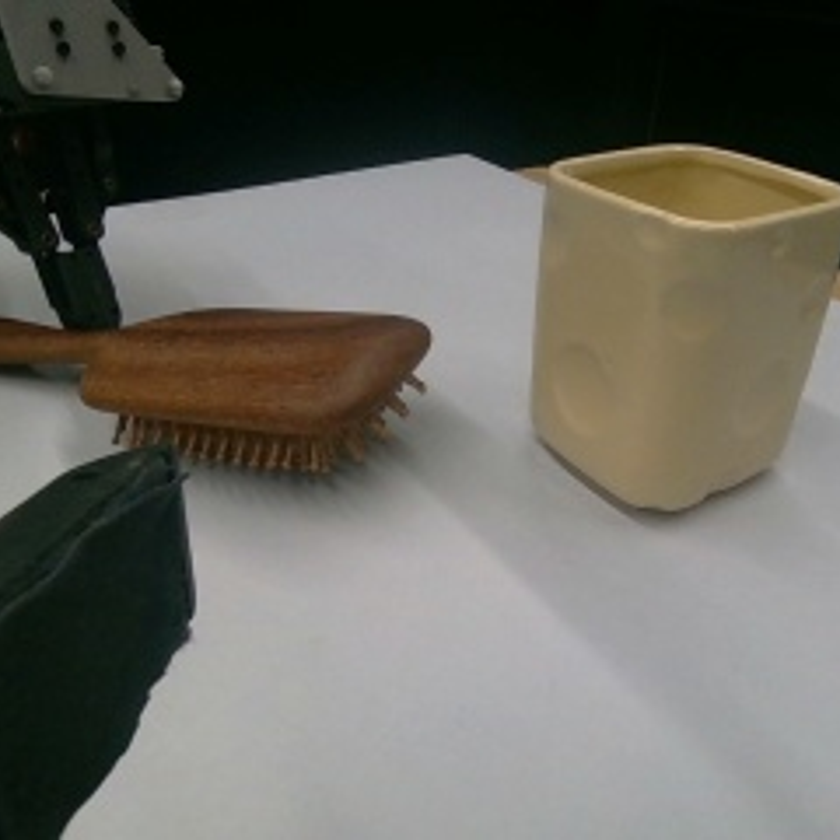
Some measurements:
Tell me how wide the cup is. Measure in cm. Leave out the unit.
9.5
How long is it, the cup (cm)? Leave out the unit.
13.9
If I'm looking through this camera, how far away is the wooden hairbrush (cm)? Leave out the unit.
25.1
